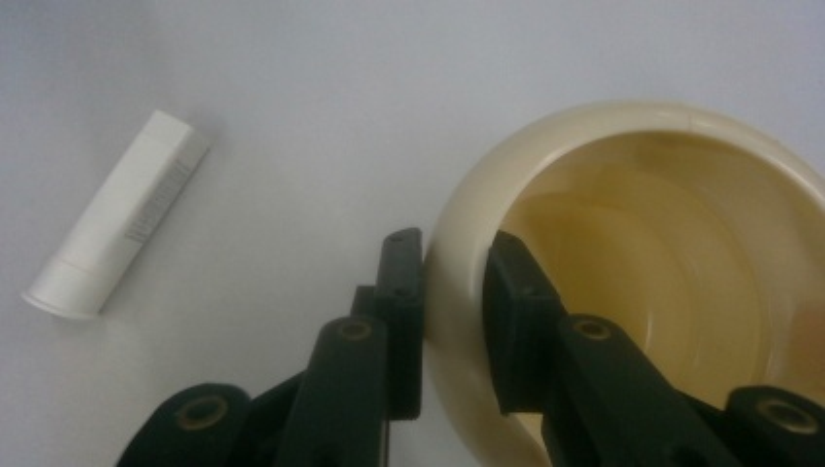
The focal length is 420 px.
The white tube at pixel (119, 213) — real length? Maybe 0.088 m.
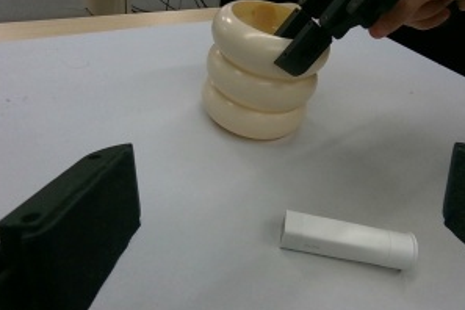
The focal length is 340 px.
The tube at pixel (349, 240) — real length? Maybe 0.091 m.
